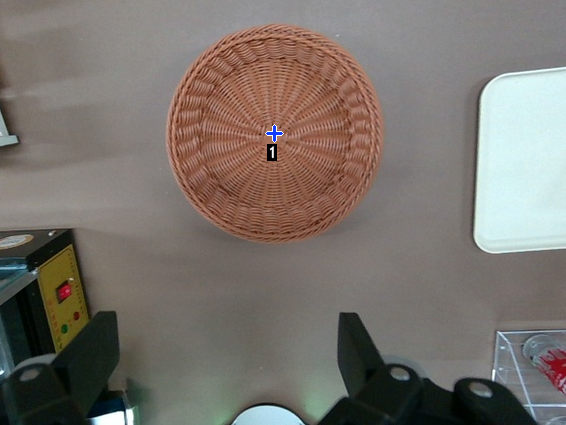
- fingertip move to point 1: Right: 37 millimeters; up: 81 millimeters; forward: 402 millimeters
